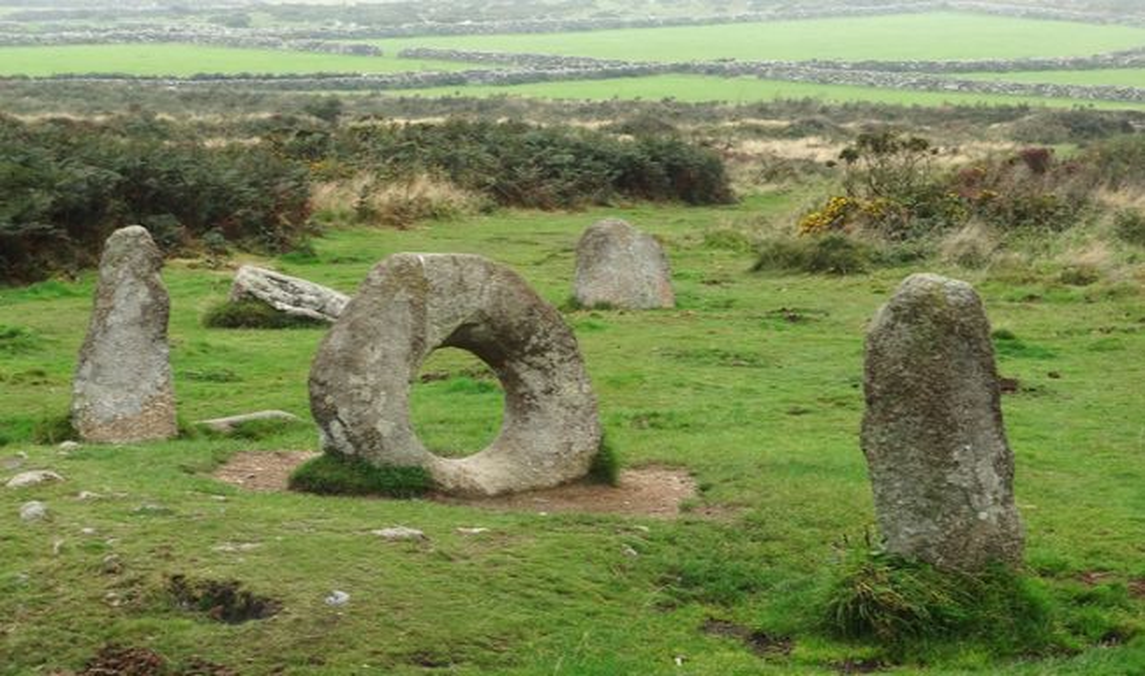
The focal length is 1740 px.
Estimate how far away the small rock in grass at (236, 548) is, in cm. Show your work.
Endpoints: (211, 547), (259, 547)
True size ≈ 33.9 cm
Size in pixels = 259 - 211 = 48 px
Distance = focal length × true size / size in pixels = 1740 × 33.9 / 48 = 1228.9 cm
